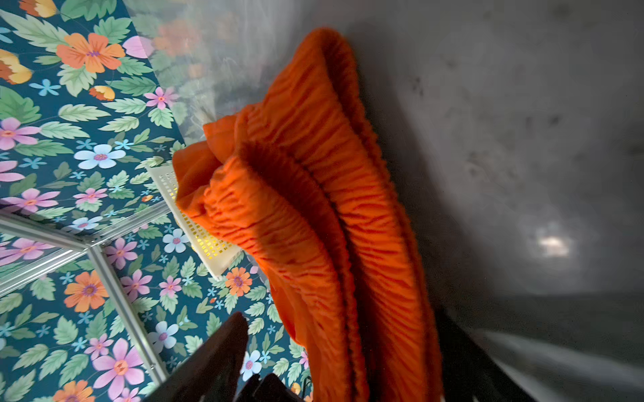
Question: Q: distance between the surface at (311, 132) and the surface at (116, 112) (millimetres)?
Answer: 648 millimetres

Question: is the surface at (311, 132) more distant from the lens than the surface at (116, 112)
Answer: No

Question: What's the depth to the surface at (371, 210) (millimetres)?
Answer: 64 millimetres

Question: quick check: the surface at (600, 124) or the surface at (331, 314) closer to cam?
Answer: The surface at (600, 124)

Question: Could you estimate how far the surface at (478, 367) is from the camera (millimetres)?
Answer: 63 millimetres

Question: How far are the surface at (331, 314) and the surface at (600, 124) from each other (millimetres)?
Answer: 73 millimetres

Question: Range to the surface at (90, 286) (millimetres)?
Answer: 734 millimetres

Question: What is the distance between the surface at (478, 367) and the surface at (90, 286), measured point to point (millimetres)?
Answer: 1107 millimetres

